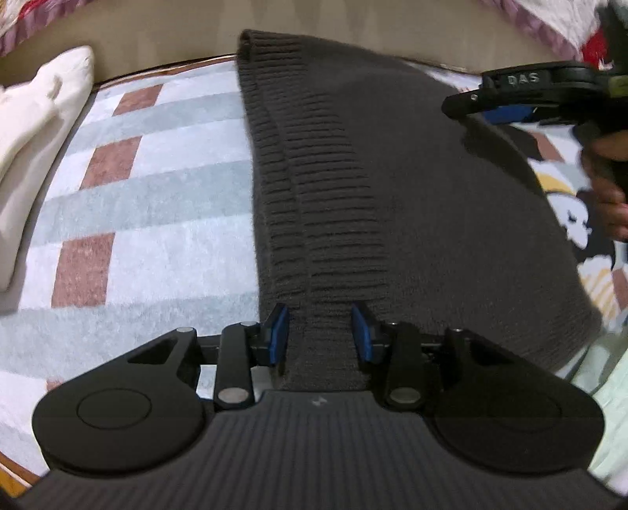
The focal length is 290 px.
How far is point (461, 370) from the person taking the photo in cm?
6.7

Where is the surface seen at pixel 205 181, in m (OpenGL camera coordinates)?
(-0.096, 0.057, -0.241)

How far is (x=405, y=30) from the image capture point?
36.2 centimetres

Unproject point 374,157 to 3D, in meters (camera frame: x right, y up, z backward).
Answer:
(0.043, 0.063, -0.198)

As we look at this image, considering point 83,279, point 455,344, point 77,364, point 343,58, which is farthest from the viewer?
point 343,58

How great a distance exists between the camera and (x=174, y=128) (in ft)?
0.907

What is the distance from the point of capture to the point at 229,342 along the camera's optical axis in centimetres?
9.0

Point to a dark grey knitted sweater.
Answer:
(393, 188)

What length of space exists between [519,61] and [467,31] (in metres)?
0.153

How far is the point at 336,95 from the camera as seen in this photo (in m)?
0.216

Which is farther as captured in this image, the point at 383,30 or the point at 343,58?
the point at 383,30

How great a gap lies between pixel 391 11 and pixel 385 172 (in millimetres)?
347

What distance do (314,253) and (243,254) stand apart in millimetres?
68

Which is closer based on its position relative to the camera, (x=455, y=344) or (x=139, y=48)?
(x=455, y=344)

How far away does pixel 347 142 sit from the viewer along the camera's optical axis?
201mm

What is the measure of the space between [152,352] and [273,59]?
0.248 meters

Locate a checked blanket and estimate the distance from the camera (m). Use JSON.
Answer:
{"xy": [148, 188], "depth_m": 0.234}

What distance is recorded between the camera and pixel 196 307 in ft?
0.615

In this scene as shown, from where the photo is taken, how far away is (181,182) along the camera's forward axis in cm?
24.0
